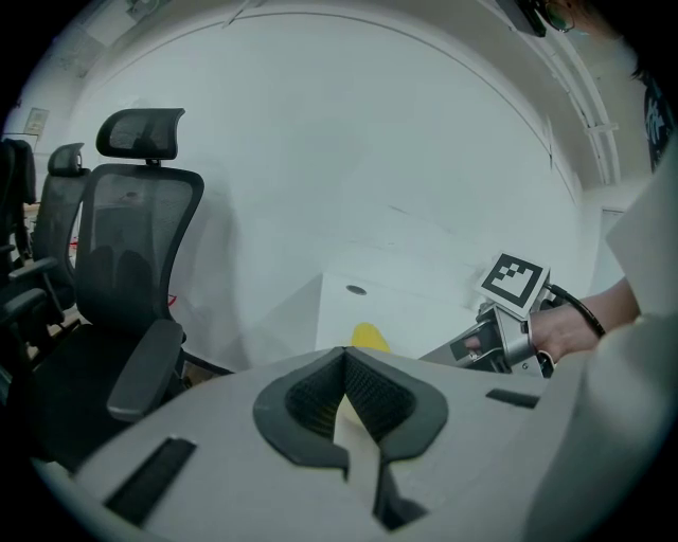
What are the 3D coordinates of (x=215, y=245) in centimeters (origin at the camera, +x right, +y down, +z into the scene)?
(-51.5, -10.6, 55.7)

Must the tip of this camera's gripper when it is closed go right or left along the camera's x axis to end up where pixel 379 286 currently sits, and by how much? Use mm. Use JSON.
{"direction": "right", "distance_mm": 152}

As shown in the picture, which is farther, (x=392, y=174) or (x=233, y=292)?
(x=233, y=292)

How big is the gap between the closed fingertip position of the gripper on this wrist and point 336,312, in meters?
0.230

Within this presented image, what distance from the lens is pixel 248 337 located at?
2.202 feet

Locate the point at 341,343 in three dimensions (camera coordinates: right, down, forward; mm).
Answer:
(2, 117, 243)

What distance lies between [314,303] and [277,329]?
22.2 centimetres

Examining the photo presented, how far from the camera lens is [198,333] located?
65.1 cm

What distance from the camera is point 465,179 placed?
0.561 meters

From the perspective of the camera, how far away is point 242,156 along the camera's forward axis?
48.1 cm

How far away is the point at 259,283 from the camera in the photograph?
61.1 cm

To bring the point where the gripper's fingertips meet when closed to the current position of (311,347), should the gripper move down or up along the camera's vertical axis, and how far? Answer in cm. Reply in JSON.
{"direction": "down", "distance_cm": 31.1}

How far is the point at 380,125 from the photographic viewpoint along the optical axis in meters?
0.490

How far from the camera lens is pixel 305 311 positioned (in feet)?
2.152

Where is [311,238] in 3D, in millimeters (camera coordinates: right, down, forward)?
(-107, -120, 585)

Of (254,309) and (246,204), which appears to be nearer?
(246,204)

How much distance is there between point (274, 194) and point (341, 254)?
1.114 ft

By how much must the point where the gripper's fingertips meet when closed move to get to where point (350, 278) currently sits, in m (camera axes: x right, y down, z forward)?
(0.029, -0.022, 0.503)

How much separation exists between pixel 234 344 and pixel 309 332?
408mm

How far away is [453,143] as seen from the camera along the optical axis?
20.34 inches

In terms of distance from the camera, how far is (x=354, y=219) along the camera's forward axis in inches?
22.79

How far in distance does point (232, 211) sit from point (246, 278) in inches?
10.92

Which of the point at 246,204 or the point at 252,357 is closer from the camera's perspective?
the point at 246,204

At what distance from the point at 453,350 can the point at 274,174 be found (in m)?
0.689

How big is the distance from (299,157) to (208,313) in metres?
0.802
